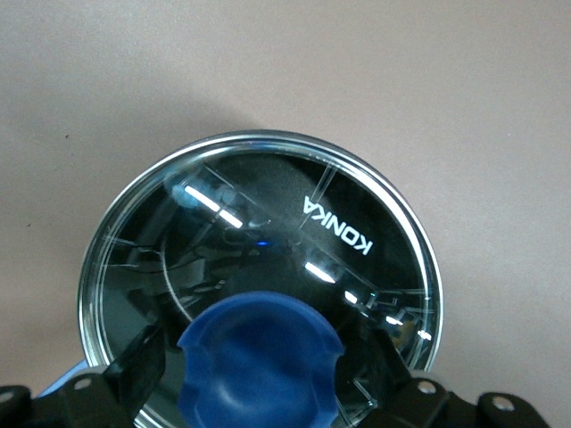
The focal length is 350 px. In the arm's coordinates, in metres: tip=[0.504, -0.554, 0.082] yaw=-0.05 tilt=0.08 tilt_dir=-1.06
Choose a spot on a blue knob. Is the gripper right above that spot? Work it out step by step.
Blue knob: pixel (259, 357)
Where the gripper would land: (266, 348)
Error right in the image ~ -0.002 m
Error up in the image ~ 0.016 m (as if seen from straight overhead; perspective puts the point's pixel below the landing spot)
Image right, in the arm's axes = (cos(yaw), sin(yaw)) = (cos(-0.05), sin(-0.05)) = (0.999, -0.050)
Image up, in the arm's axes = (-sin(yaw), cos(yaw)) = (0.050, 0.999)
Move = error right * image right + error up * image up = -0.002 * (0.999, -0.050) + 0.016 * (0.050, 0.999) = (-0.001, 0.016) m
Goal = tip + move = (0.504, -0.554) + (-0.001, 0.016) = (0.503, -0.538) m
Distance to move = sqrt((-0.001)**2 + 0.016**2) = 0.016 m
Lined up (within 0.02 m)? 0.016 < 0.02, so yes
